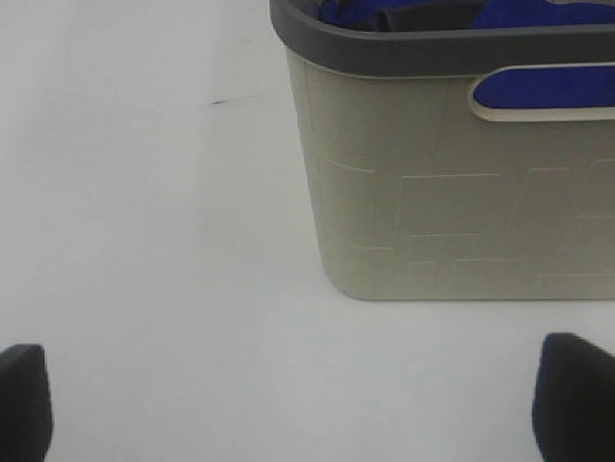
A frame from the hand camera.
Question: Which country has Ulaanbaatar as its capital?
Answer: Mongolia

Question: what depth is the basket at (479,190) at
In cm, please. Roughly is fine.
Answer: 31 centimetres.

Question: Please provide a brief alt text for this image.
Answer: Beige bin with dark rim on a pale surface

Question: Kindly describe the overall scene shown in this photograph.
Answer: A beige container with a dark grey rim and a handle opening stands at the upper right on a pale, mostly bare surface. Deep blue material is visible inside it, along with something dark. Two black gripper tips intrude at the lower left and lower right corners.

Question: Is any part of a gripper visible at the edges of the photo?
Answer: Yes, at the lower corners.

